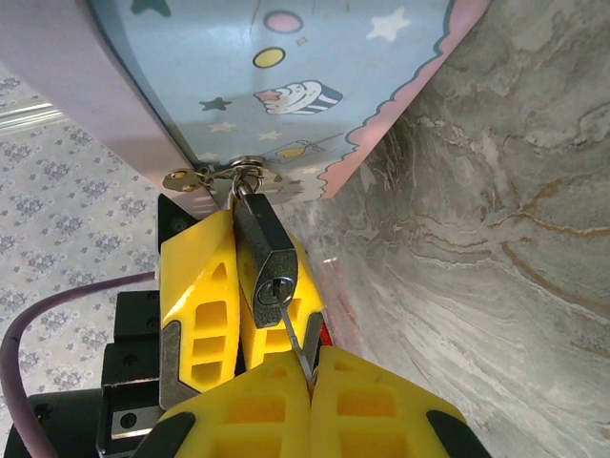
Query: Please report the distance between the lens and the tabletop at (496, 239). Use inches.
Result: The estimated depth of the tabletop at (496, 239) from the camera is 4.3 in.
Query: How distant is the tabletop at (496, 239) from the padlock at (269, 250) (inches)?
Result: The straight-line distance between the padlock at (269, 250) and the tabletop at (496, 239) is 2.6 in.
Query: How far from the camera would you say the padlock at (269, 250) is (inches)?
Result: From the lens, the padlock at (269, 250) is about 4.1 in away.
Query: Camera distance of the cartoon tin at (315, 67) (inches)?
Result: The range from the camera to the cartoon tin at (315, 67) is 2.8 in.
